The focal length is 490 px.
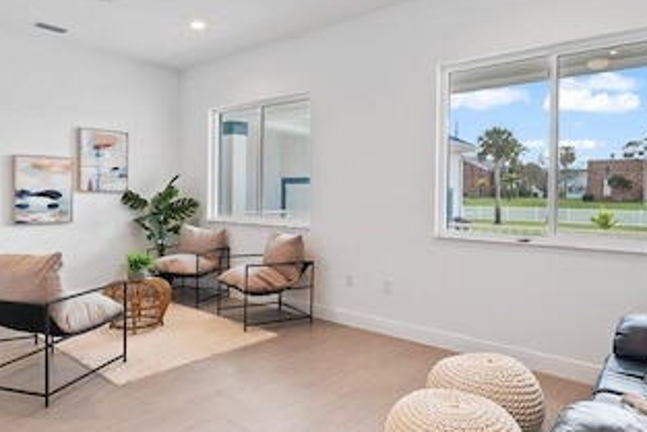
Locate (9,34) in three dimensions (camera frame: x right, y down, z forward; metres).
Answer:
(-3.25, -1.88, 4.73)

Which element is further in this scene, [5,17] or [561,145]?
[5,17]

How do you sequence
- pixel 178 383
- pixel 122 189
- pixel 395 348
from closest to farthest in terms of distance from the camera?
pixel 178 383 → pixel 395 348 → pixel 122 189

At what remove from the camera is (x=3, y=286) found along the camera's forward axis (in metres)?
2.80

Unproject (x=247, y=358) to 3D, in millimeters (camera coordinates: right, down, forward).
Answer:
(-601, 1076, 3698)

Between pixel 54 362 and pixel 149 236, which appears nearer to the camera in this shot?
pixel 54 362

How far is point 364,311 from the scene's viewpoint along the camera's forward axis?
15.0 ft

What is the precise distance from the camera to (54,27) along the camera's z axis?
4.72 m

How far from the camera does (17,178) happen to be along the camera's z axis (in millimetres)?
4847

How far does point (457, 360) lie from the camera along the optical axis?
268 centimetres

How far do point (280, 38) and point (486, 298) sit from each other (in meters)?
3.36

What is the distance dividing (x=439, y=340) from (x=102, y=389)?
256cm

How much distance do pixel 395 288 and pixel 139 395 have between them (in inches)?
90.4

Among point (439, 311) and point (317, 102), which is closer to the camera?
point (439, 311)

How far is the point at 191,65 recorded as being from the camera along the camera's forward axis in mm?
6154

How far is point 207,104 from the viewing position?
19.8ft

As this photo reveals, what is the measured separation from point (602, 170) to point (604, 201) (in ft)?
0.70

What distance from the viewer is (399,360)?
3741 mm

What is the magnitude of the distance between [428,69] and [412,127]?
49 centimetres

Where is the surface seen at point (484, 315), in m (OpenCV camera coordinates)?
(1.21, 0.75, 3.84)

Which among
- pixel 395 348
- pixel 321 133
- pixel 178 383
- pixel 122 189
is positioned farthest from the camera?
pixel 122 189

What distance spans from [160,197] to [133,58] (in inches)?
68.9

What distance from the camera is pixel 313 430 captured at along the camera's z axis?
262cm
